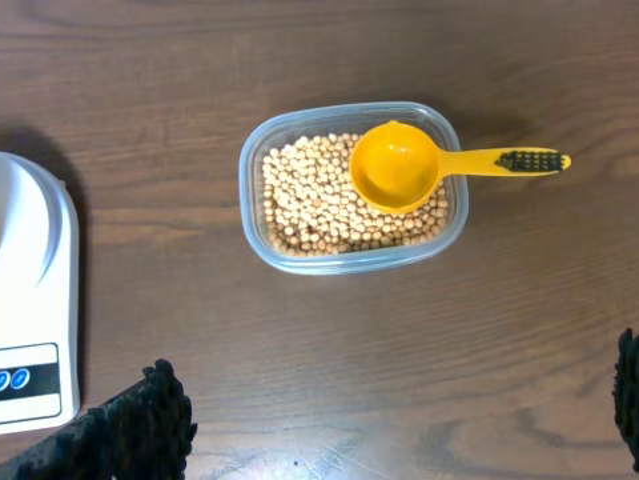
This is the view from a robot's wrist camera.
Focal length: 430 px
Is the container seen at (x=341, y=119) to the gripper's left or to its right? Left
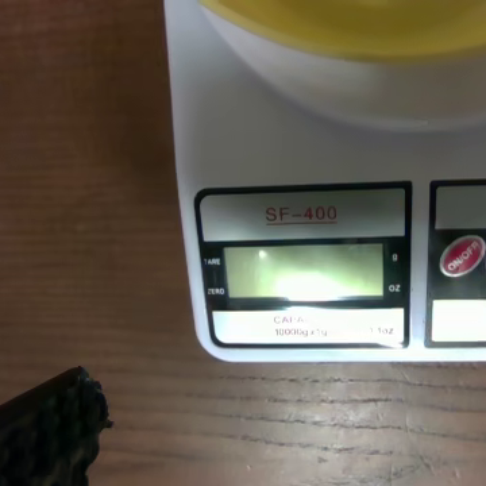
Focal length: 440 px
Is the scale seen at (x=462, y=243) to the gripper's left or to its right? Right
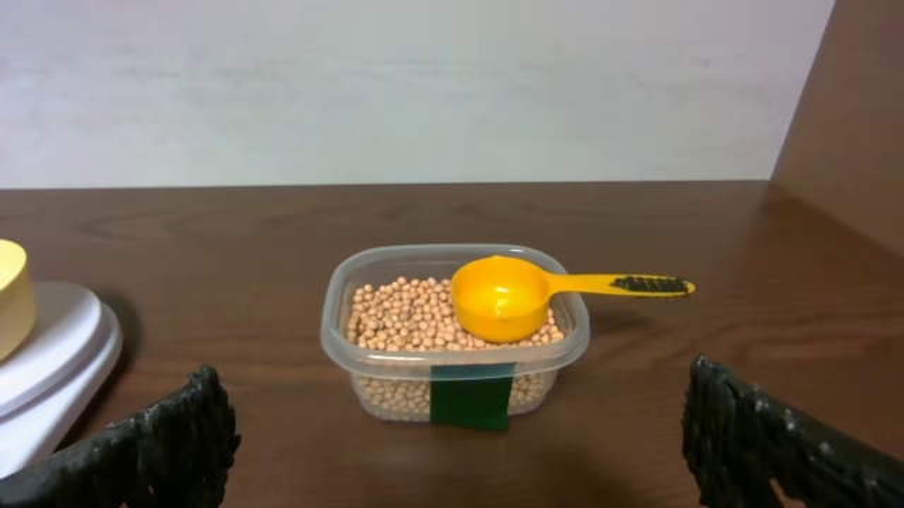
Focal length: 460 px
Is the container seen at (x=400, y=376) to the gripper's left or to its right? Left
